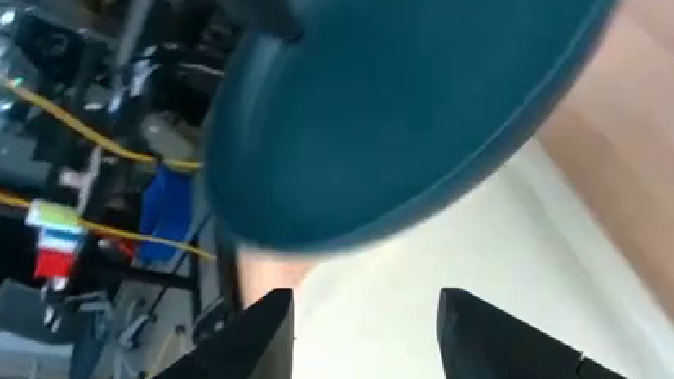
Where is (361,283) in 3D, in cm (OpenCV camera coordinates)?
(1.8, 7.4, 41.2)

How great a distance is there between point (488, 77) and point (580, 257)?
138 millimetres

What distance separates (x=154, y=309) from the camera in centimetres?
400.2

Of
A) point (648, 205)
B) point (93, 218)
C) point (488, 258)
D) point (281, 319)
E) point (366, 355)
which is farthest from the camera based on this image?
point (93, 218)

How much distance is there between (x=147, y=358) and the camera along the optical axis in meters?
3.882

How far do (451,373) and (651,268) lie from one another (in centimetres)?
18.5

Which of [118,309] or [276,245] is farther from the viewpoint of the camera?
[118,309]

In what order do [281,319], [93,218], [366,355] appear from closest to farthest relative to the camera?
[281,319]
[366,355]
[93,218]

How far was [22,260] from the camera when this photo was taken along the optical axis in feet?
13.670

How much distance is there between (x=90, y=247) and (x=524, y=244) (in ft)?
8.234

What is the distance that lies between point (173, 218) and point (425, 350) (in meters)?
3.584

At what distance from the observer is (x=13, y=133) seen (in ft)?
11.645

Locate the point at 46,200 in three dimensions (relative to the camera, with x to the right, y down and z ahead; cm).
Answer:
(-134.7, 4.8, 236.3)

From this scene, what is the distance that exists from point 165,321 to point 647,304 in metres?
3.880

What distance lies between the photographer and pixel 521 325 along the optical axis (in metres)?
0.087

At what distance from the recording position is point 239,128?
27.0 cm

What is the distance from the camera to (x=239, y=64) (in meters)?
0.285

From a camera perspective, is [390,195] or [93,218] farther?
[93,218]

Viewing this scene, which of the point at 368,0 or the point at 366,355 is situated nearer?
the point at 368,0

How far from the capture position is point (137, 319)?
13.176 feet

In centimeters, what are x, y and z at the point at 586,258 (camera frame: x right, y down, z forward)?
(12.2, 3.4, 26.3)

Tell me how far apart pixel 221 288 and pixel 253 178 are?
397mm

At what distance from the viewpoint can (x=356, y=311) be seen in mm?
406
